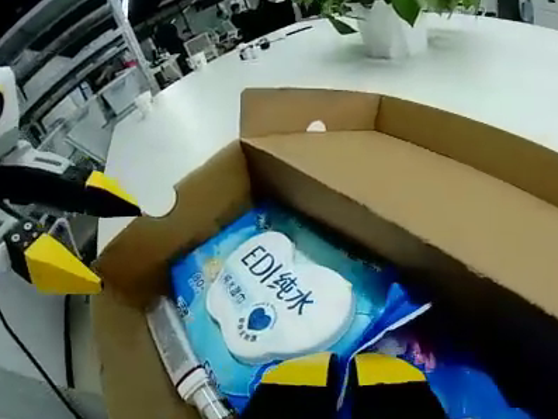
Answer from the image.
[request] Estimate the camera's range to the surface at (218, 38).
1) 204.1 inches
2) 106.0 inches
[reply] 1
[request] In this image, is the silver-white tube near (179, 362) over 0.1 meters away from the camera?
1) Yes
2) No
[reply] 1
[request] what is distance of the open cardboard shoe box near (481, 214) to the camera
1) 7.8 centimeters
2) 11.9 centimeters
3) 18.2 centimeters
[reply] 2
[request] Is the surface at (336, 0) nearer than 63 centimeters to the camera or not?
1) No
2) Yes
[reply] 2
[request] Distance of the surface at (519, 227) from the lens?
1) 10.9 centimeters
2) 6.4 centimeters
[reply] 1
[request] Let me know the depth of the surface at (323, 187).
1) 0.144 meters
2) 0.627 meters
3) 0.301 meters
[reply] 1
